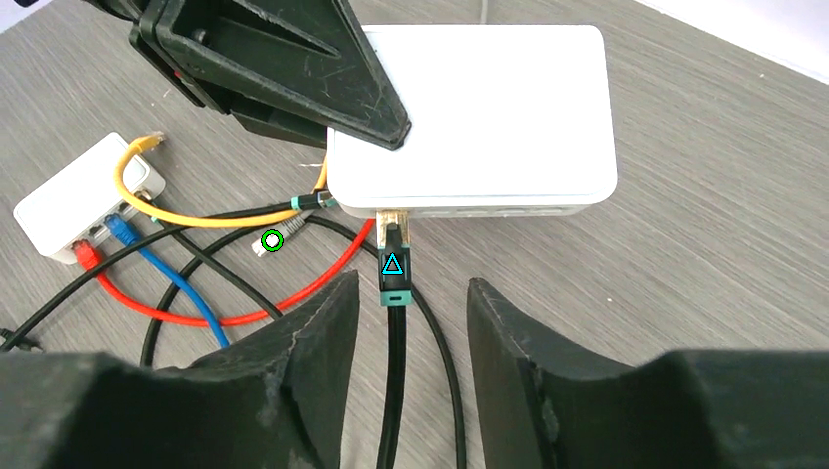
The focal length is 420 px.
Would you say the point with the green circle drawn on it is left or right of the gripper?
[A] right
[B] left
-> [B]
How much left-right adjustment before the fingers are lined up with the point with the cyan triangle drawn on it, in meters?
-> 0.006 metres to the left
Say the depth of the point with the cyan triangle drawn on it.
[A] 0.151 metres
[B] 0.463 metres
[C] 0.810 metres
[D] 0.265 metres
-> [A]
